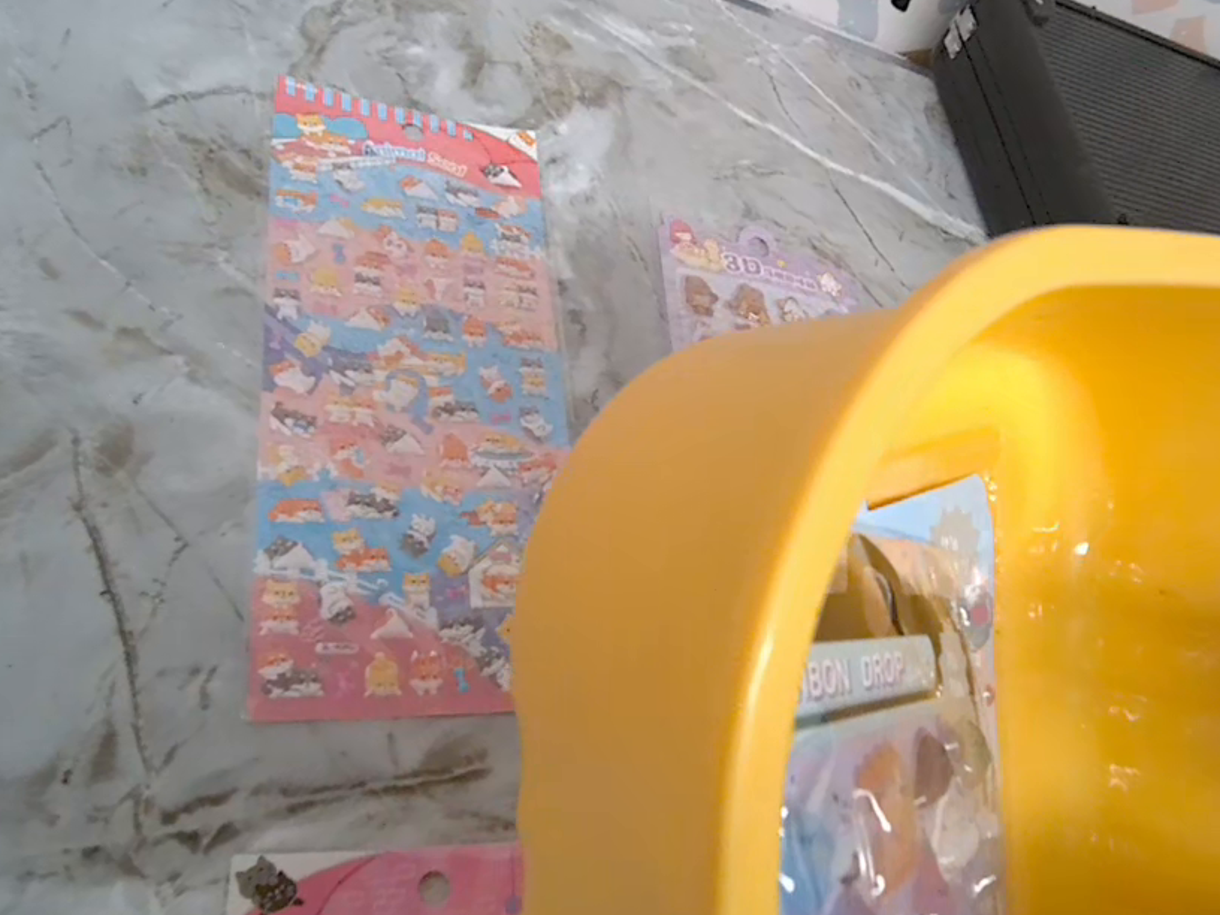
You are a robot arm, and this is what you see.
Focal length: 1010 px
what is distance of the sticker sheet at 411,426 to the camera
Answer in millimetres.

approx. 310 mm

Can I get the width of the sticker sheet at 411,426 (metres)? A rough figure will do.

approx. 0.09 m

